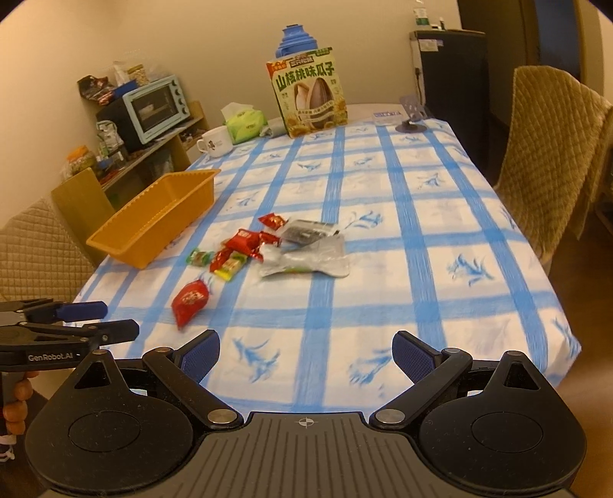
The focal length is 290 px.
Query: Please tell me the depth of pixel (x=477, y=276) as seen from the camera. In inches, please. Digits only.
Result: 11.4
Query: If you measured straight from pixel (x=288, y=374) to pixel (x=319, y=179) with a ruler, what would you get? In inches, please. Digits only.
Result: 15.4
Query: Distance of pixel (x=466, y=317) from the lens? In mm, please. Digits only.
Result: 257
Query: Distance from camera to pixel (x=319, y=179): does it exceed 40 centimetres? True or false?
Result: true
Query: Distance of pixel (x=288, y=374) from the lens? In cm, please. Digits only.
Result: 26.0
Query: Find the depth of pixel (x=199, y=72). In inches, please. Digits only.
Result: 50.1
